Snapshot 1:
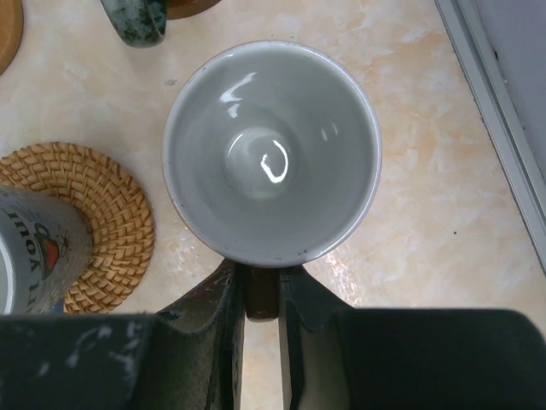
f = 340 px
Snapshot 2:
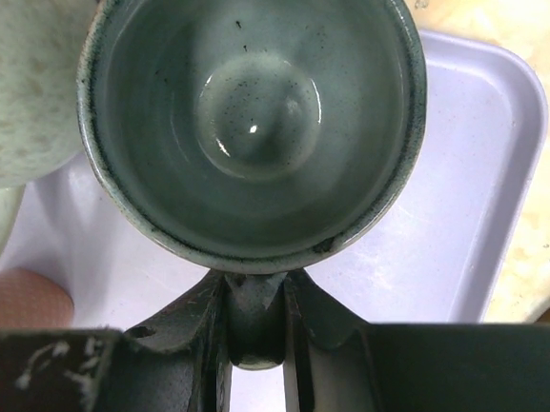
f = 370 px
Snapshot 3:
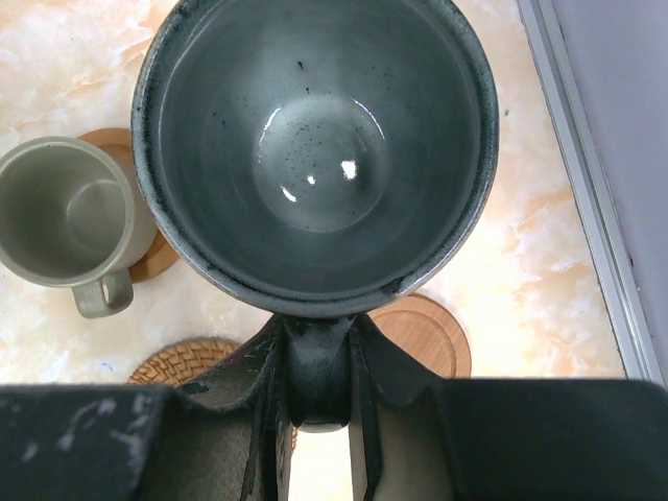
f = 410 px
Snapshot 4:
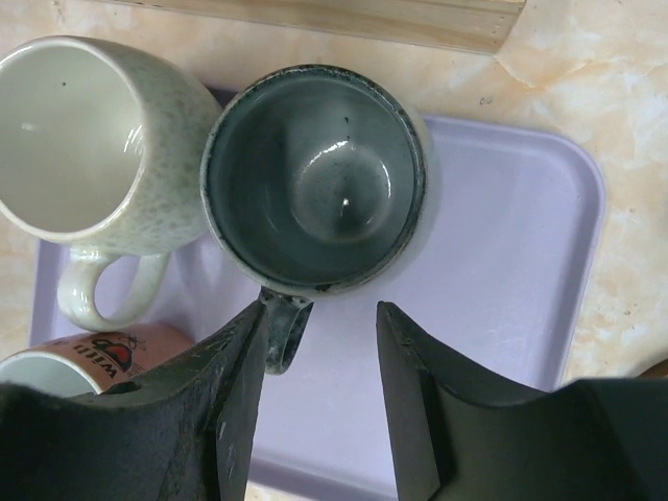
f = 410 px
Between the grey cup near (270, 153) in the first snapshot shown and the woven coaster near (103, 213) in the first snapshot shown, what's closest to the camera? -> The grey cup
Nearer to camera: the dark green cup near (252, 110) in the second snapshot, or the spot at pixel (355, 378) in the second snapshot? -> The spot at pixel (355, 378) in the second snapshot
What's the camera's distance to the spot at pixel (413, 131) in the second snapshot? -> 84 mm
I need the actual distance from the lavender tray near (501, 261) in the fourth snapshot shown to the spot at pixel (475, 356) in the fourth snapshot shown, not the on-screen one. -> 53 mm
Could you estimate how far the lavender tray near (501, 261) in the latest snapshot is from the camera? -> 215 mm
